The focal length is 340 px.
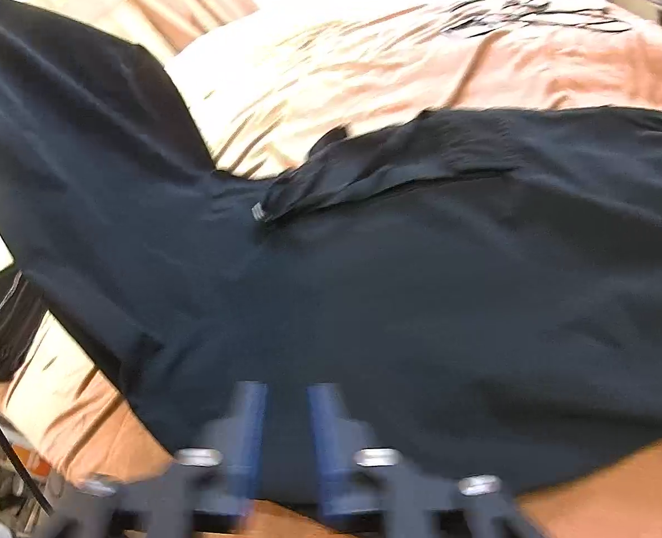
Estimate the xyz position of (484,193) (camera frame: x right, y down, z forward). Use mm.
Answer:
(101, -51, 211)

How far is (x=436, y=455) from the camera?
0.417 feet

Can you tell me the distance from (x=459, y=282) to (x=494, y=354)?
4.2cm

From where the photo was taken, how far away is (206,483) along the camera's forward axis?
0.203 ft

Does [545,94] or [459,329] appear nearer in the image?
[459,329]

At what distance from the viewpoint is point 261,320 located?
19.8 cm

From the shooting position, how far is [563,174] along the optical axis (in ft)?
0.65

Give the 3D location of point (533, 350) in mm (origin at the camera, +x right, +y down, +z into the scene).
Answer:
(94, 34, 138)

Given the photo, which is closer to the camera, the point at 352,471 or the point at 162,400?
the point at 352,471

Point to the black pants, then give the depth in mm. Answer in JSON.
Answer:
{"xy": [401, 286], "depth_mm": 178}

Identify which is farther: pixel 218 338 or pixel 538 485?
pixel 218 338

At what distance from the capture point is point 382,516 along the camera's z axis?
5.8cm

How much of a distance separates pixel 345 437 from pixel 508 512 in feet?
0.15

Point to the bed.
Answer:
[401, 64]

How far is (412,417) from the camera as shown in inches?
5.55

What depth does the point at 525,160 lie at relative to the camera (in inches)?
8.41

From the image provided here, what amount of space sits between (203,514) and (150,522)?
1.2 centimetres

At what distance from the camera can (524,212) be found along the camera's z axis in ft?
0.63

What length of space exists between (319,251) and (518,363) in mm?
130
